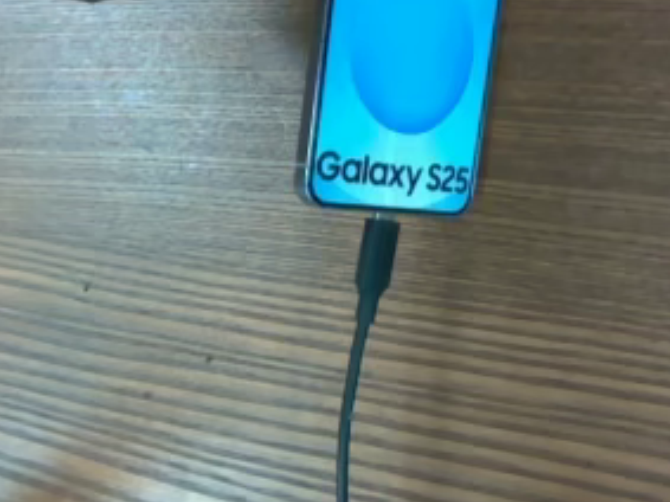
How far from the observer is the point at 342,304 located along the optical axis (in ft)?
0.963

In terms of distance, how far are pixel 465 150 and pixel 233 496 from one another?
0.168m

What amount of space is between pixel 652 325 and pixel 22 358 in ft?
0.844

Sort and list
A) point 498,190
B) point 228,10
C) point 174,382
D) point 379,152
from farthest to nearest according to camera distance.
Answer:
point 174,382 > point 228,10 > point 498,190 > point 379,152

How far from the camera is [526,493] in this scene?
11.06 inches

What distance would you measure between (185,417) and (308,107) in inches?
5.39

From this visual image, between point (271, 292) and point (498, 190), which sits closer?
point (498, 190)

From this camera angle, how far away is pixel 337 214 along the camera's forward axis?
0.955 feet

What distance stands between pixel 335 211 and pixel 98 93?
0.372 feet

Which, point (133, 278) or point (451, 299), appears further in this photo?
point (133, 278)

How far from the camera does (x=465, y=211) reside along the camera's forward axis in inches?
10.98

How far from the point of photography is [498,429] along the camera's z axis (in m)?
0.282

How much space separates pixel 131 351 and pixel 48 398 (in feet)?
0.168

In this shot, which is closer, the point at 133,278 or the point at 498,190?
the point at 498,190

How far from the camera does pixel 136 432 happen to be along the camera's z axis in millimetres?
323

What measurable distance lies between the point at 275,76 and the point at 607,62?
4.49 inches

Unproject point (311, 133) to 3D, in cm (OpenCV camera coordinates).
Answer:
(-0.9, -3.8, 25.6)

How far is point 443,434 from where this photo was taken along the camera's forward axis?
288 mm

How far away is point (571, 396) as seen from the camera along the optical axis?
0.275 meters

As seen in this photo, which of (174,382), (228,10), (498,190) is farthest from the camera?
(174,382)

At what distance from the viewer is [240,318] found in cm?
30.5

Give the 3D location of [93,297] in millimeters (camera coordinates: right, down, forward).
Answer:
(-105, 20, 323)

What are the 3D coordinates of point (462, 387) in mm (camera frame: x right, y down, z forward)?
(45, 49, 284)
